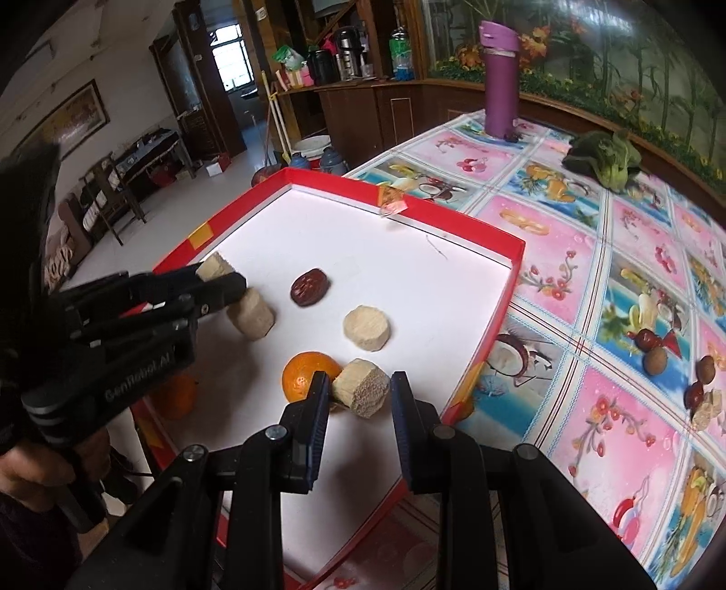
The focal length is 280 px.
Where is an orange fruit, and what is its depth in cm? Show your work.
Position in the image: (298, 371)
Edges: (282, 388), (330, 356)
Size in pixels = √((330 - 282)² + (388 - 356)²) = 58 px
Real size ≈ 2.9 cm
Distance from the camera = focal length · real size / size in pixels = 280 · 2.9 / 58 = 14.0 cm
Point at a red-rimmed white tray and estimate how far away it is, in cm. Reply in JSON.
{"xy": [439, 271], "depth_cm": 19.5}
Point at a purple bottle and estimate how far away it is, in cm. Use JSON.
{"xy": [497, 97], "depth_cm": 31.5}
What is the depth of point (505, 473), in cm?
6.0
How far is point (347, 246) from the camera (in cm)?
22.1
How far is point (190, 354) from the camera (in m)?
0.10
